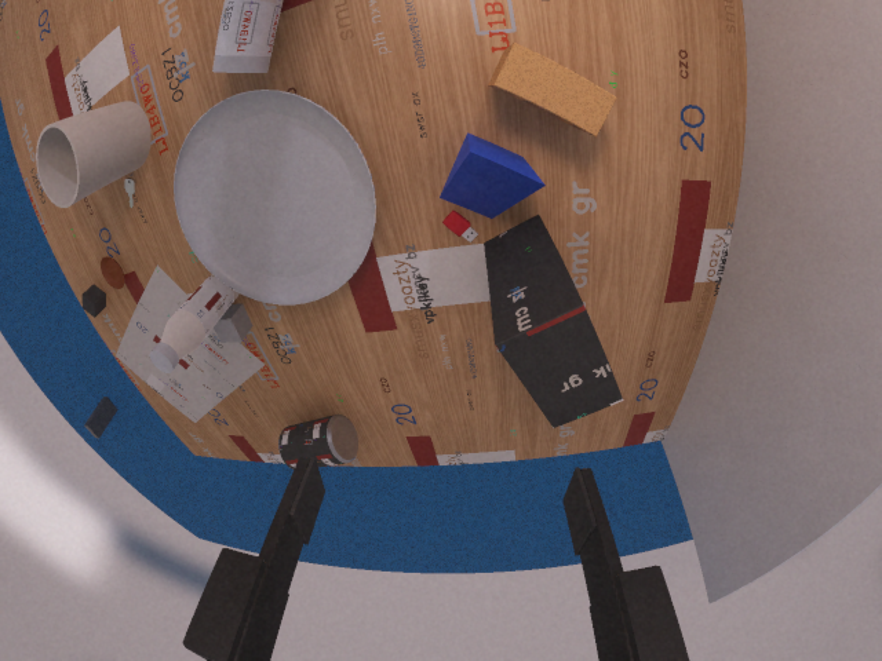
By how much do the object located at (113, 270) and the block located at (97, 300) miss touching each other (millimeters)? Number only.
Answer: 40
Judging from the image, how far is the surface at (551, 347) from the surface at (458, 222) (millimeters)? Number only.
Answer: 164
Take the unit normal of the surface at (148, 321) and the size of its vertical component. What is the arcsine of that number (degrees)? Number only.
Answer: 90
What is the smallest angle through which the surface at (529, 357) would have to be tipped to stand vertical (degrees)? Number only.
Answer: 90
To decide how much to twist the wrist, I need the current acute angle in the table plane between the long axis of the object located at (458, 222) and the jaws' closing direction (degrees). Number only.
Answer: 39
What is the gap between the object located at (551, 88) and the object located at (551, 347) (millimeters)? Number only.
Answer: 91
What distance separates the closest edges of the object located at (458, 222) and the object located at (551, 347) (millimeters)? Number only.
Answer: 12
